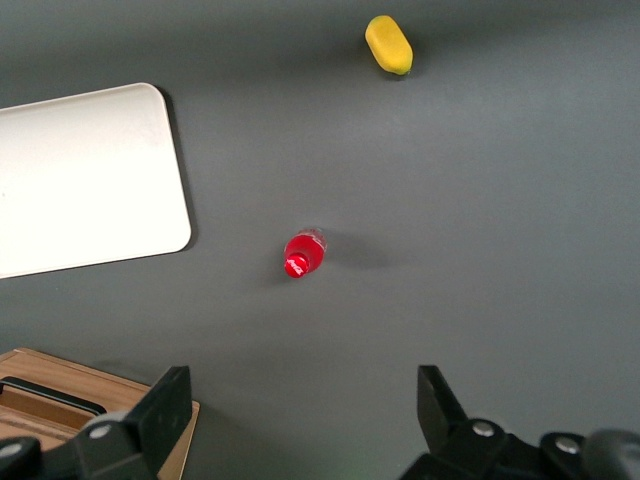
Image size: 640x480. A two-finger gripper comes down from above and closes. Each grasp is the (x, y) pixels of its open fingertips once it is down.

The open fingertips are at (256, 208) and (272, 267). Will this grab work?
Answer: No

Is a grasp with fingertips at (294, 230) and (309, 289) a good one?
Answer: Yes

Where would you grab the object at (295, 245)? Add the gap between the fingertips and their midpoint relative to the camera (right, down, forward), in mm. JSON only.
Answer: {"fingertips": [[284, 246], [320, 267]], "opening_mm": 51, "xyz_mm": [-27, 20, 472]}

